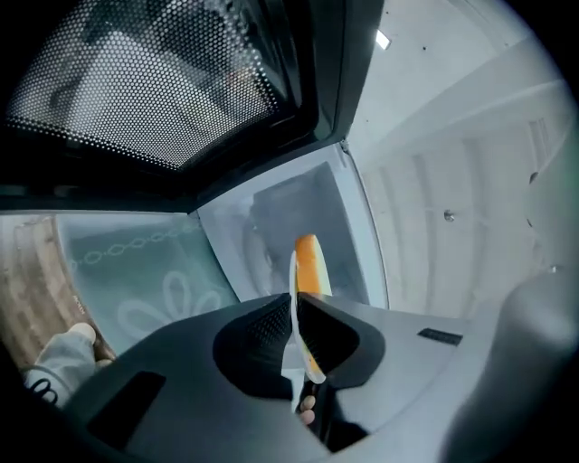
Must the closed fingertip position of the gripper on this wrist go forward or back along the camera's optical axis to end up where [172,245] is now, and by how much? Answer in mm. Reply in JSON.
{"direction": "forward", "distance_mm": 28}

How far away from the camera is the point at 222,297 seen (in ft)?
0.608

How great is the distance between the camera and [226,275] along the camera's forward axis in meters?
0.189

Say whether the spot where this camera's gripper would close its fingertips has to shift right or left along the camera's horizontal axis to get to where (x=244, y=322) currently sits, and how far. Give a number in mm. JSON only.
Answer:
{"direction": "left", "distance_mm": 31}

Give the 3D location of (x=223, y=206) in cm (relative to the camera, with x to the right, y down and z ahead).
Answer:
(-9.3, -3.2, 17.4)

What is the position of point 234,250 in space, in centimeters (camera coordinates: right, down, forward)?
(-8.0, 2.9, 18.5)

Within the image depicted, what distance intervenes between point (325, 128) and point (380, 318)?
0.142 metres

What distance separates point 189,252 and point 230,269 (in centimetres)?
6.2

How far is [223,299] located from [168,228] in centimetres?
13.1

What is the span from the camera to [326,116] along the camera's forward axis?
88 mm

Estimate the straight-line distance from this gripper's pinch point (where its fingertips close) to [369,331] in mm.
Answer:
67

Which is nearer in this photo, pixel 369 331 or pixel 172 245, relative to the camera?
pixel 369 331

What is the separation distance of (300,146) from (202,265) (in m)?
0.197

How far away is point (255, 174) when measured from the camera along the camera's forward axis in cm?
14.3

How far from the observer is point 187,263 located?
0.152 metres

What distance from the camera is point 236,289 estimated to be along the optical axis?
19.2 cm

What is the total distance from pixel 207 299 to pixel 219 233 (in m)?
0.094

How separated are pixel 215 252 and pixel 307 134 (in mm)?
188

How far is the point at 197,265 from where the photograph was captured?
0.545 ft

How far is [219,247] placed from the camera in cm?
18.2

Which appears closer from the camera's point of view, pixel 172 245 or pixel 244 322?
pixel 244 322

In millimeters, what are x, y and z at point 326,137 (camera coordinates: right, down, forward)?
(33, -87, 112)

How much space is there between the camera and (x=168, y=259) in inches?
5.02

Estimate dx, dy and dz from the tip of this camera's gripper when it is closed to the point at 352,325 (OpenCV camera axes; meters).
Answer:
(0.022, -0.007, -0.055)
